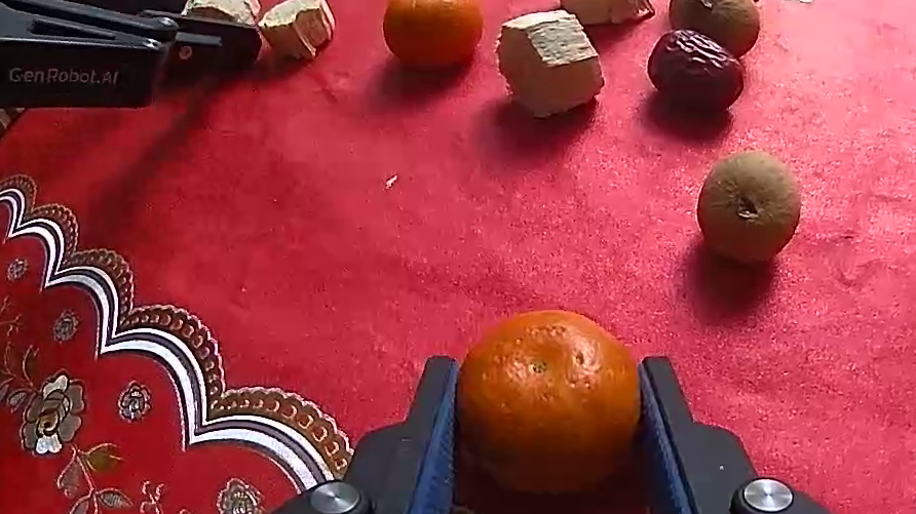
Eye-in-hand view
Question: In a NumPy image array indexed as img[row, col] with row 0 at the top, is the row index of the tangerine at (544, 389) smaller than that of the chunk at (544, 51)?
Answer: No

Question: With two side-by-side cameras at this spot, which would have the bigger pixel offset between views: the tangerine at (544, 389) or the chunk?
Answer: The tangerine

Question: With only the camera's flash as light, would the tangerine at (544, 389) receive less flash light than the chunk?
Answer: No

